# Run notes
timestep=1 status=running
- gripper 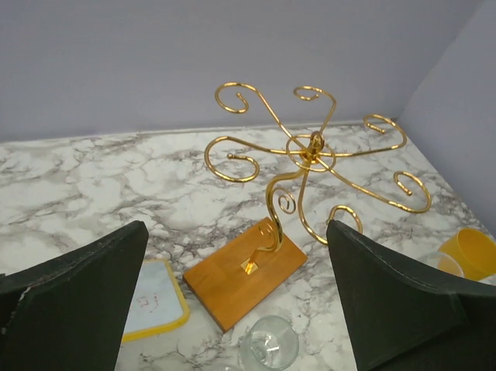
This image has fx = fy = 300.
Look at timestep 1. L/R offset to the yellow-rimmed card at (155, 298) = left by 9.9 cm
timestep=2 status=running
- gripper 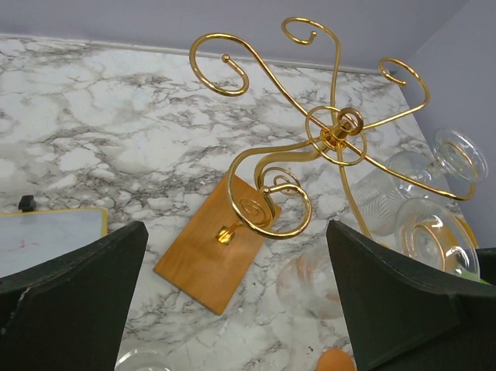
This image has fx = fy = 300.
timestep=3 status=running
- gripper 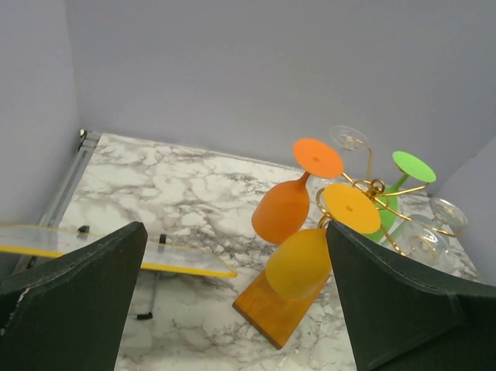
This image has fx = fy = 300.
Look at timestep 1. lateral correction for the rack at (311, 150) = right
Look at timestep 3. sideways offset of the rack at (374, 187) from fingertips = right by 18.0 cm
